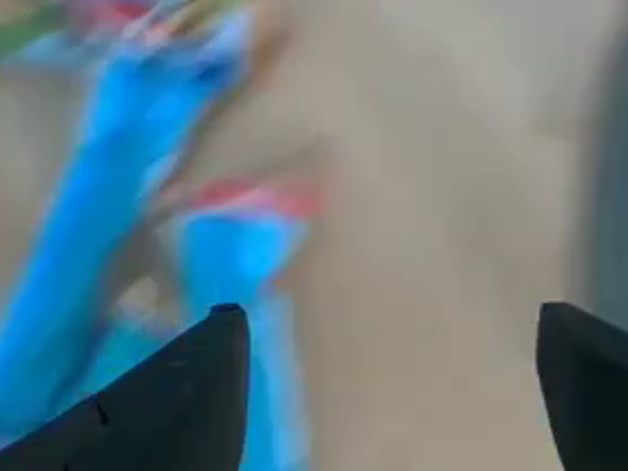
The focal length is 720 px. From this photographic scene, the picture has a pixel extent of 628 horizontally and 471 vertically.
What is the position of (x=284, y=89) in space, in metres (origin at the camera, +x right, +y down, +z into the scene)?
(-0.009, -0.043, 0.211)

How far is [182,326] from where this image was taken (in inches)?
8.36

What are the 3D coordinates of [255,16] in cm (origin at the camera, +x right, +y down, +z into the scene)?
(-1.6, -6.1, 19.9)

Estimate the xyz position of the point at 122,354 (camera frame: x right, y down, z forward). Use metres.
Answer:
(-0.053, 0.033, 0.202)

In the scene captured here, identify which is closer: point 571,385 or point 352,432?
point 571,385

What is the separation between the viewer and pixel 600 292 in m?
0.19

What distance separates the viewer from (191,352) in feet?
0.28

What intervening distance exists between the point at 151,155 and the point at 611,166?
12.4 cm

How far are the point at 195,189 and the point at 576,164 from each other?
4.29 inches

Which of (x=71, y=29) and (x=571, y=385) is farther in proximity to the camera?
(x=71, y=29)

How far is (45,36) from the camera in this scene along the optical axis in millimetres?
204

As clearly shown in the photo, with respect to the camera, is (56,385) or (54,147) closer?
(56,385)

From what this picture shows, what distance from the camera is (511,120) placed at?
197mm

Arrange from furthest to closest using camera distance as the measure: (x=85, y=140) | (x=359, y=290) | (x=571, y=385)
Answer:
(x=359, y=290), (x=85, y=140), (x=571, y=385)

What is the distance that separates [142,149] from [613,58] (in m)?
0.13

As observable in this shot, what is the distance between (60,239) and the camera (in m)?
0.19

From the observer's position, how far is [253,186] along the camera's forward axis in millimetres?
213

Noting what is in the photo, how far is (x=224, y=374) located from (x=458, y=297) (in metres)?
0.12

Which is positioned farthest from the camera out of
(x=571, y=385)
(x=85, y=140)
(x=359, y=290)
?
(x=359, y=290)

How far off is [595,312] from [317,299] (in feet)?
0.25

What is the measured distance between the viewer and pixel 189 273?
202mm

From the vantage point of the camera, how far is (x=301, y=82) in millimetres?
210
